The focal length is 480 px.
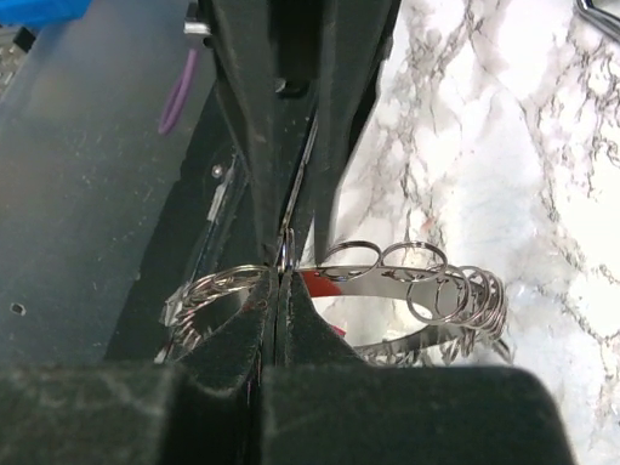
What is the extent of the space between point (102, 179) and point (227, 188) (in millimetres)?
165

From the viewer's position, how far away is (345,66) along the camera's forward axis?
130mm

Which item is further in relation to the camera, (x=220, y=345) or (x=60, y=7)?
(x=60, y=7)

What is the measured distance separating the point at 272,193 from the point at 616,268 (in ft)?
0.804

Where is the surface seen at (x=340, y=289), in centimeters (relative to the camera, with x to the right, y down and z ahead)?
(1.1, 2.0, 16.8)

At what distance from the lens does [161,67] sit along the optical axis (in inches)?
21.35

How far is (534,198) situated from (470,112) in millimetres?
89

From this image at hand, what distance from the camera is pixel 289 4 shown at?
0.157m

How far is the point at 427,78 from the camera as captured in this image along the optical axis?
1.303ft

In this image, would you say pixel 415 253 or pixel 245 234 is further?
pixel 245 234

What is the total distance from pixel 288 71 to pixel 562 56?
0.276 metres

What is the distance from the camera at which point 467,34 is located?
1.313 ft

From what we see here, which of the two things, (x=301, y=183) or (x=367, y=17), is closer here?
(x=367, y=17)

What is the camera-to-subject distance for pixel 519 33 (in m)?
0.381

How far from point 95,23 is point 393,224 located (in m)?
0.546

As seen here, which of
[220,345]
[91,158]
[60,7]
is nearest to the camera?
[220,345]

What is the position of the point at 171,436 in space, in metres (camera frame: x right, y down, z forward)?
(-0.011, 0.016, 0.038)

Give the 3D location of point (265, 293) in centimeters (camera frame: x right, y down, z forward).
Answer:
(-1.2, 1.6, 12.6)

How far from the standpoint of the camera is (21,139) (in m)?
0.598

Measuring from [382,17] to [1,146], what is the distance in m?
0.644

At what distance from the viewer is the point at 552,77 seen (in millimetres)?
354

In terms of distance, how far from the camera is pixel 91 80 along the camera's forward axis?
23.19 inches

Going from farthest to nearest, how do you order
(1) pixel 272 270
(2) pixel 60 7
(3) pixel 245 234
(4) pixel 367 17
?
(2) pixel 60 7, (3) pixel 245 234, (1) pixel 272 270, (4) pixel 367 17
